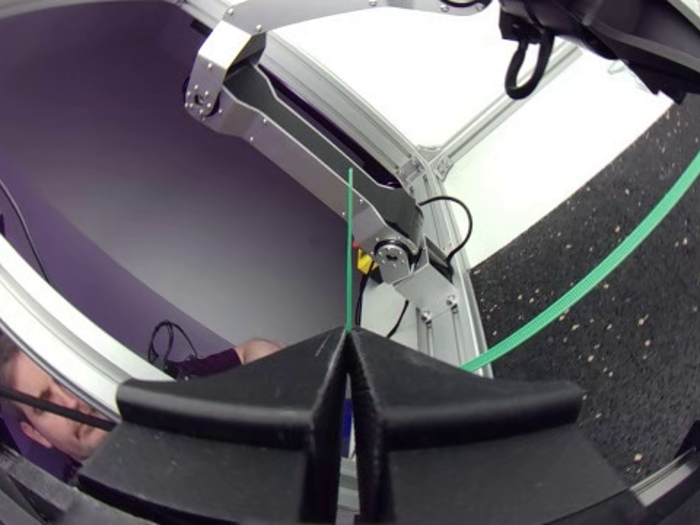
Given the spot at [258, 325] and the spot at [395, 168], the farther one from the lens is the spot at [258, 325].
Seen from the camera, of the spot at [406, 129] and the spot at [486, 216] the further one is the spot at [406, 129].
Between the spot at [597, 232] and the spot at [528, 72], the one closer to the camera is the spot at [597, 232].
The Euclidean distance from the spot at [597, 232] to the spot at [263, 369] measures 368 mm.
From the lens, the spot at [263, 369] is about 61 mm away.
